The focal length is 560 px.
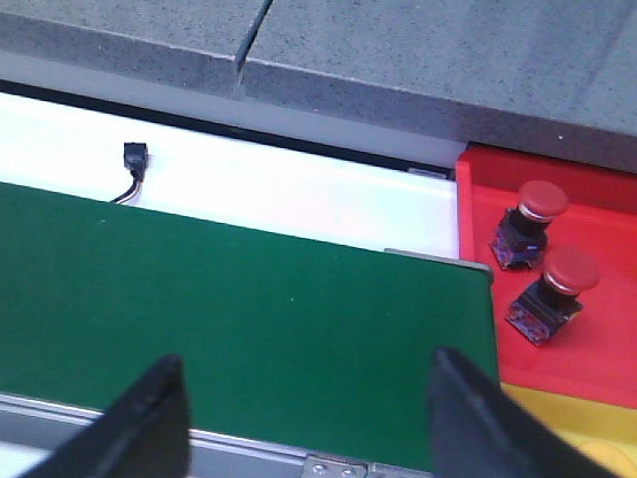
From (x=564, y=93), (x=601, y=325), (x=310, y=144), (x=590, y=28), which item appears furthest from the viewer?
(x=590, y=28)

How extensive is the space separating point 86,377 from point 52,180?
0.826ft

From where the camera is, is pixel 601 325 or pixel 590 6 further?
pixel 590 6

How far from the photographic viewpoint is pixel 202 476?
1.140ft

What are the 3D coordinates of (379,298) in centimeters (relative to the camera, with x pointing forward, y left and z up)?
(37.4, -4.0, -3.9)

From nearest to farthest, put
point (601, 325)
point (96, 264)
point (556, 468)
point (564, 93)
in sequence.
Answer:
point (556, 468) < point (96, 264) < point (601, 325) < point (564, 93)

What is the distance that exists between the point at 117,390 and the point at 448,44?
0.437 meters

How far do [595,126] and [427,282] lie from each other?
0.756ft

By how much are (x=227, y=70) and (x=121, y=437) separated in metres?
0.460

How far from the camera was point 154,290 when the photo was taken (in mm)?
356

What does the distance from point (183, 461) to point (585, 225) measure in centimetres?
52.8

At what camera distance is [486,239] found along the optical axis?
1.706 ft

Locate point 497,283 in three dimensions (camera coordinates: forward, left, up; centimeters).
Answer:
(48.7, -15.2, -3.8)

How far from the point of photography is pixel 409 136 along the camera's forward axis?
54.9cm

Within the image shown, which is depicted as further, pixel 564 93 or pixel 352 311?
pixel 564 93

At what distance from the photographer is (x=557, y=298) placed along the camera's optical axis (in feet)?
1.358

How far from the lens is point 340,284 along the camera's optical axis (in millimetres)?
377

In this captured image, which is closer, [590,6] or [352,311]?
[352,311]

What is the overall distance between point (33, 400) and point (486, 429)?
28.7 cm

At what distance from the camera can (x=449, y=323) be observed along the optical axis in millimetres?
368

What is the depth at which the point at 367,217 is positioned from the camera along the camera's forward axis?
0.520 metres

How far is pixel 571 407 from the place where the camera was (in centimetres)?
39.0

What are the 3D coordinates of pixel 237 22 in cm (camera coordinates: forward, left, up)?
(53.4, 7.7, 20.4)
